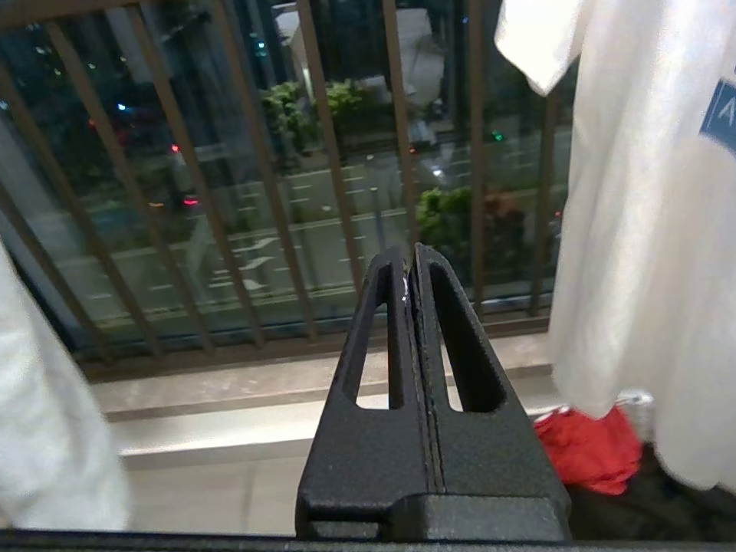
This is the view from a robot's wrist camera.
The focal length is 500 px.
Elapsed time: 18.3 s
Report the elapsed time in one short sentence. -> The elapsed time is 18.3 s.
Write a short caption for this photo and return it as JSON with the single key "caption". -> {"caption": "A black gripper on a balcony at night, with a street beyond the railing"}
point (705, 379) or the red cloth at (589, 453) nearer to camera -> point (705, 379)
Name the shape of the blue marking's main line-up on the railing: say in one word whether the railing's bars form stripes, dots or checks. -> Stripes
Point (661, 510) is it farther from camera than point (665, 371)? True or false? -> true
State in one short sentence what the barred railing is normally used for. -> It is normally used to keep people from falling off the edge.
